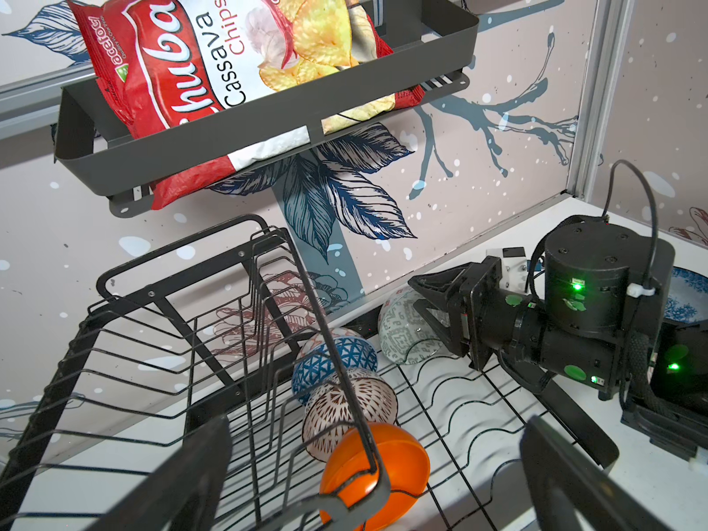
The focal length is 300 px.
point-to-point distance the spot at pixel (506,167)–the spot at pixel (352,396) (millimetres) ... 609
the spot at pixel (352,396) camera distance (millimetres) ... 166
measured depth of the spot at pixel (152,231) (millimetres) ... 441
